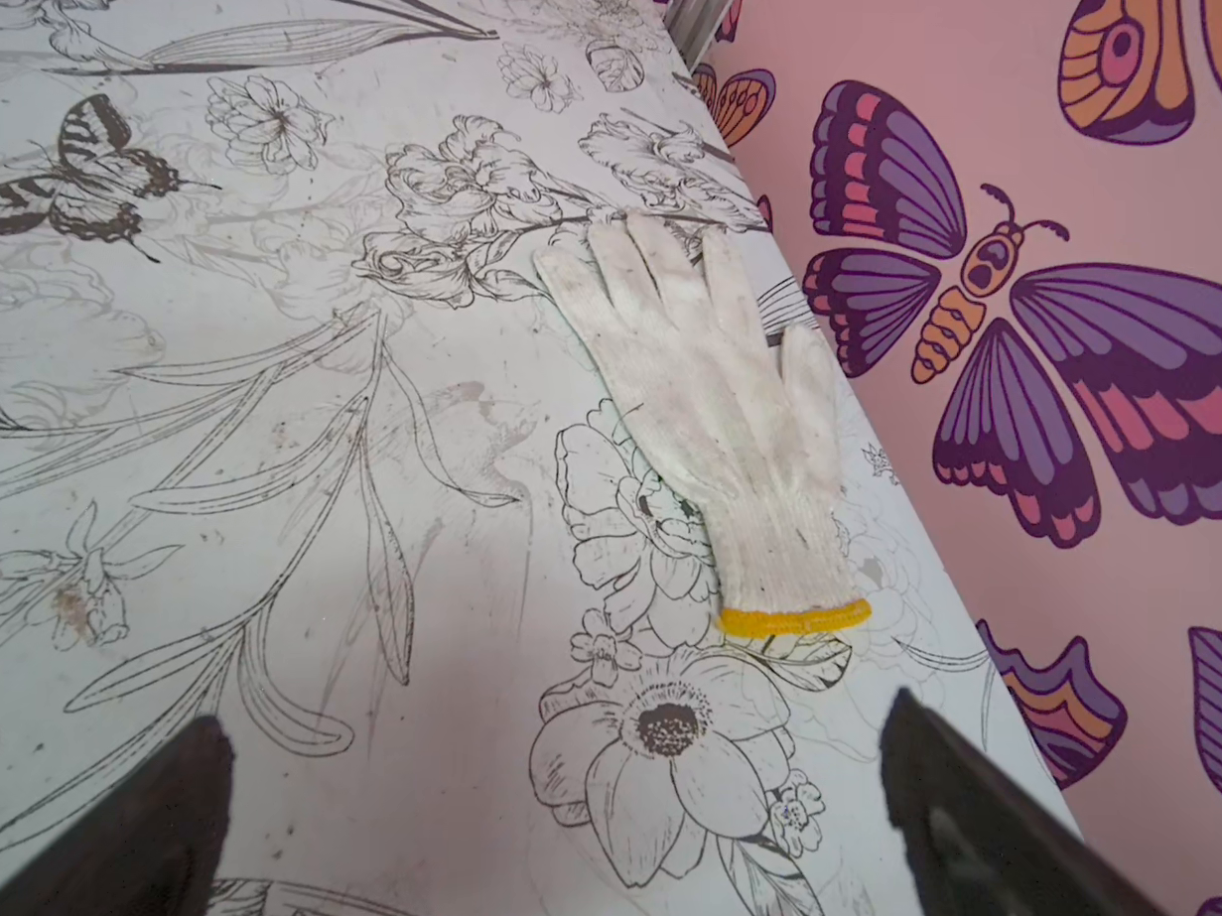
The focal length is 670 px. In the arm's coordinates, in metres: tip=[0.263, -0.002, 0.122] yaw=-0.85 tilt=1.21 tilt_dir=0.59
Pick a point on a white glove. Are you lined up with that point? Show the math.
White glove: at (707, 409)
Spot straight below the gripper: (416, 869)
Gap right in the picture ≈ 0.105 m
Gap up in the picture ≈ 0.167 m
Picture right, in the arm's axes = (cos(yaw), sin(yaw)) = (cos(-0.85), sin(-0.85)) = (0.660, -0.751)
Picture up, in the arm's axes = (-sin(yaw), cos(yaw)) = (0.751, 0.660)
Move = gap right × picture right + gap up × picture up = 0.105 × (0.660, -0.751) + 0.167 × (0.751, 0.660) = (0.195, 0.031) m
New position = tip + move = (0.263, -0.002) + (0.195, 0.031) = (0.458, 0.029) m
Length of the move = √(0.195² + 0.031²) = 0.197 m
Lined up (within 0.02 m)? 0.197 ≥ 0.02, so no
